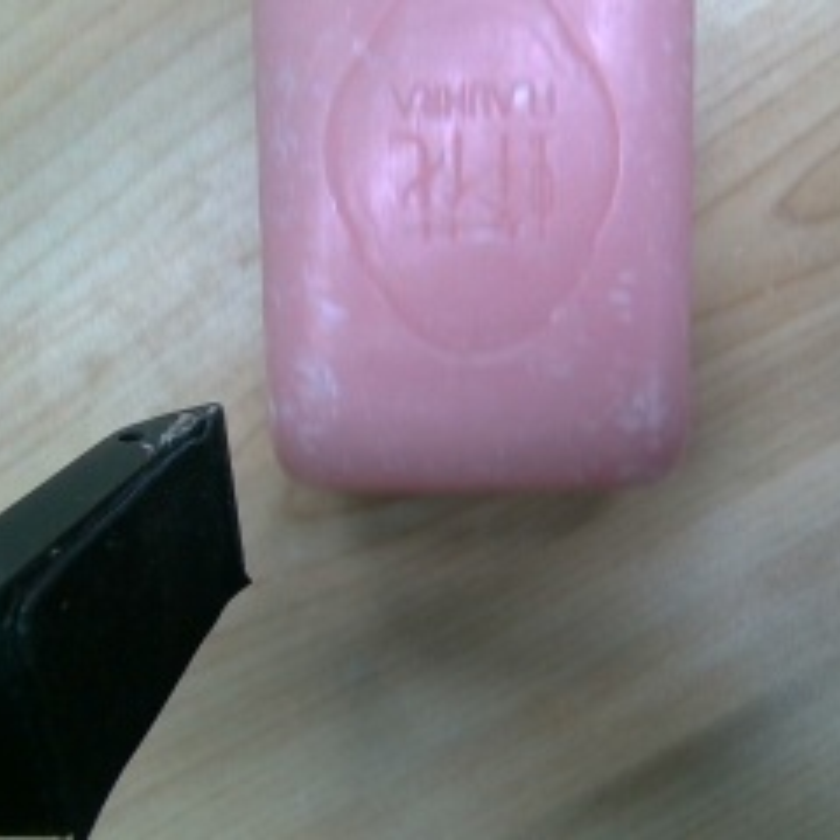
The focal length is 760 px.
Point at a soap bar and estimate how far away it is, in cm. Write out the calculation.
Pixel: (481, 246)
Edges: (264, 246), (687, 246)
Size in the image = 687 - 264 = 423 px
Physical size: about 4.9 cm
Depth = focal length * physical size / size in the image = 760 * 4.9 / 423 = 8.8 cm
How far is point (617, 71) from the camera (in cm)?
8.4
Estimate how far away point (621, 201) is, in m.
0.09
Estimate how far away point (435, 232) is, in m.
0.09
